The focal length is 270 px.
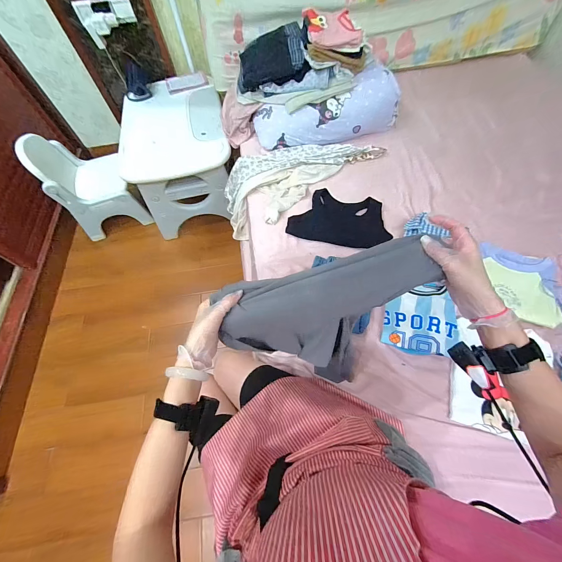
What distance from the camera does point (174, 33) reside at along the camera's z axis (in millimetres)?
1337

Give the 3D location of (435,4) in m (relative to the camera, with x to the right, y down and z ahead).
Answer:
(0.657, -1.176, 1.134)

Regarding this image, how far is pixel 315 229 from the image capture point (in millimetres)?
899

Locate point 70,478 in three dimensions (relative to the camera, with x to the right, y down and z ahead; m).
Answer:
(-0.865, 0.809, 1.094)

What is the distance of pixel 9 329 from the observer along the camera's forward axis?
1.19m

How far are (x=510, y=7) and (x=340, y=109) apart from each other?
1.02m

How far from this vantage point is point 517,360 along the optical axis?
35.5 centimetres

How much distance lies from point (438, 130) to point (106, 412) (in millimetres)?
1902

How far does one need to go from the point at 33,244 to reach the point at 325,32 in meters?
1.61

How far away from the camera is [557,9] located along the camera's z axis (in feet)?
3.98

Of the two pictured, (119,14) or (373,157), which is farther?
(119,14)

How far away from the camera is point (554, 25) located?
1.29 m

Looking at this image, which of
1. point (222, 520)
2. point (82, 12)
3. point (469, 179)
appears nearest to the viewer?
point (222, 520)

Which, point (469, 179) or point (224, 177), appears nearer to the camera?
point (469, 179)

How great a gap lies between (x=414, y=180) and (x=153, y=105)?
4.210ft

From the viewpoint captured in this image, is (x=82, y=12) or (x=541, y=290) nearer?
(x=541, y=290)

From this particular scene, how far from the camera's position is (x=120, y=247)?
156.1 cm

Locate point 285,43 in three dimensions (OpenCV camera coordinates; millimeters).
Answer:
(17, -853, 958)

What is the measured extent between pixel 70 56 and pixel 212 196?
1.09 meters

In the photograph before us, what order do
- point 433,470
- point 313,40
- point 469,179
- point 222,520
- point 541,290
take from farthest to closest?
point 469,179, point 313,40, point 541,290, point 433,470, point 222,520

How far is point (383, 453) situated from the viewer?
46.7 cm

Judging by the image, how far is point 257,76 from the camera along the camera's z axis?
1014 mm

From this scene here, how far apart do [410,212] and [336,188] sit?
26.3cm
